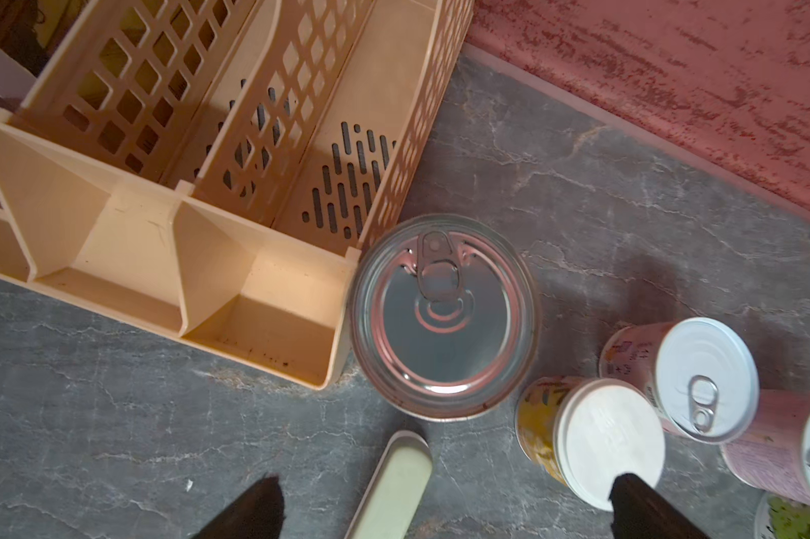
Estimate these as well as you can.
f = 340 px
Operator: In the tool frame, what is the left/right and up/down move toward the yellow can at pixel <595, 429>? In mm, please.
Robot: To line the gripper up with the yellow can at pixel <595, 429> in its own frame, it should move 83 mm to the right and 58 mm down.
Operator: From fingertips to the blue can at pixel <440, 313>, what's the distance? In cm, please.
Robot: About 7.3 cm from the blue can at pixel <440, 313>.
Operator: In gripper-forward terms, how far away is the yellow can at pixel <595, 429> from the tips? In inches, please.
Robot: 3.0 in or so.
